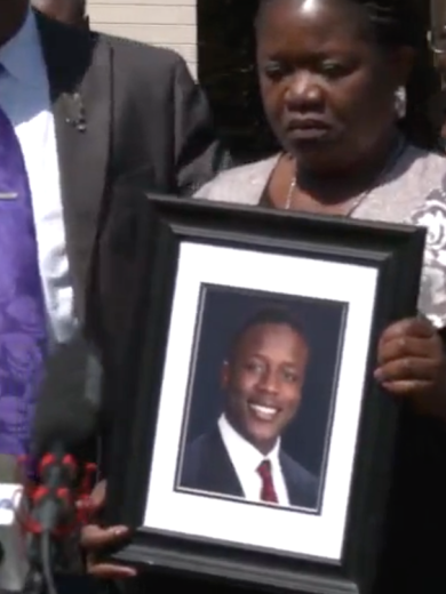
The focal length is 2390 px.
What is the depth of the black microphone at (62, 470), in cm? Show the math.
Edge pixels: (73, 340), (51, 593)
Actual span across the view: about 37.8 cm
Span in the image = sqrt((73 - 51)^2 + (593 - 340)^2) = 254 px
Distance from the camera = focal length * actual span / span in the image = 2390 * 37.8 / 254 = 355.7 cm
